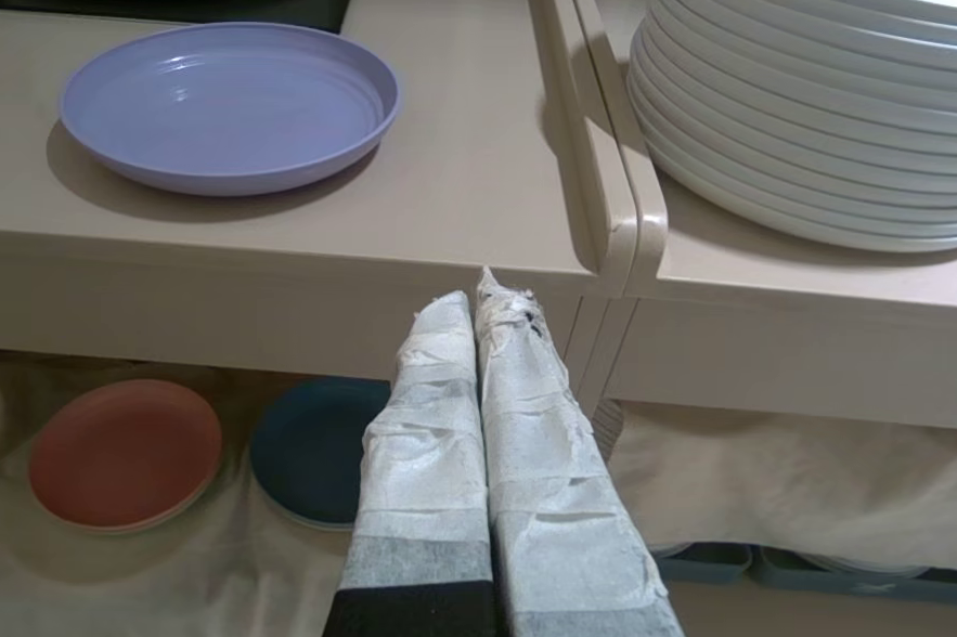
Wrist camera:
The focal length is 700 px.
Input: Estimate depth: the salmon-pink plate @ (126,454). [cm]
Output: That's 74.9 cm.
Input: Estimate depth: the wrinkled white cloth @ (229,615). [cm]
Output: That's 67.2 cm.
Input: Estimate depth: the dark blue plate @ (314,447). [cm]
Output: That's 75.0 cm.
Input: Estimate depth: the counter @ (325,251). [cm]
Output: That's 34.4 cm.
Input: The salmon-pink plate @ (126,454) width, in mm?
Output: Best guess: 192 mm.
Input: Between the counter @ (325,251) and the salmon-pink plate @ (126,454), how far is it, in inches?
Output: My estimate is 20.1 in.
